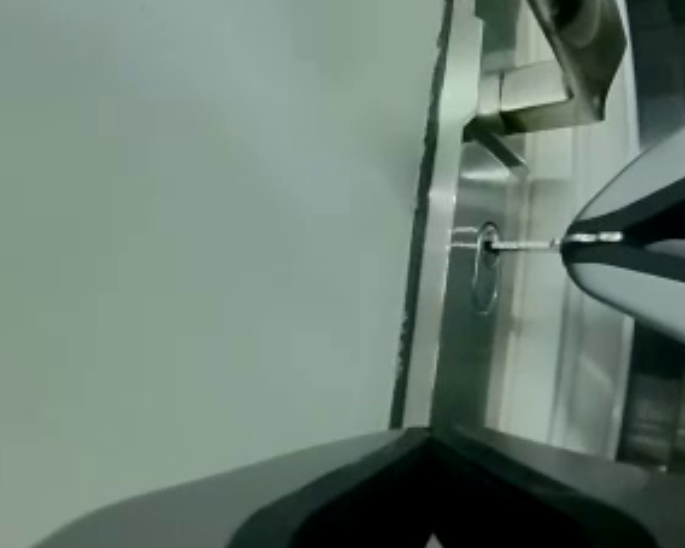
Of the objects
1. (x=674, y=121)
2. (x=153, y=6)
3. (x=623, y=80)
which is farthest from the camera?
(x=674, y=121)

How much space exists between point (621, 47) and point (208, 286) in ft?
0.524

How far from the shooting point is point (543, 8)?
0.080 meters

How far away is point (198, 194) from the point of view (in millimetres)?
81

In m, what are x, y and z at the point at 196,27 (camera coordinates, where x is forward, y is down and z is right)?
(0.075, -0.056, -0.036)

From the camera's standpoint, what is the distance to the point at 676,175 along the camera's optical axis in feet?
0.262

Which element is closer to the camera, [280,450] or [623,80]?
[280,450]

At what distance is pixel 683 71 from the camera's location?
0.355 meters

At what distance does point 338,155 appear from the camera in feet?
0.346

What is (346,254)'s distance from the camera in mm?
110

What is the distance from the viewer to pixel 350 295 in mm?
112

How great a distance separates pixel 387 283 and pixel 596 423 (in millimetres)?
190

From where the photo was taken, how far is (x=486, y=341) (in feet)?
0.478

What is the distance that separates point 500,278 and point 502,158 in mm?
54

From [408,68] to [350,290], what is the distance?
85mm

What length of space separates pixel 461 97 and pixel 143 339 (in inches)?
5.09

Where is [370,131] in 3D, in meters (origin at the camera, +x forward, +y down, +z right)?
(0.112, -0.046, 0.008)

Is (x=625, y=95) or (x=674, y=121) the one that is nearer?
(x=625, y=95)

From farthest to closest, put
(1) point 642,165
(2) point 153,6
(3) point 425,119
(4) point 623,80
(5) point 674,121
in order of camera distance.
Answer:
1. (5) point 674,121
2. (4) point 623,80
3. (3) point 425,119
4. (1) point 642,165
5. (2) point 153,6

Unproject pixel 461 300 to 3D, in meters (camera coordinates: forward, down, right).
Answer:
(0.131, 0.010, 0.044)

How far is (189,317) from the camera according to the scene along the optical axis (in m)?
0.082

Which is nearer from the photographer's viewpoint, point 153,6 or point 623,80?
point 153,6
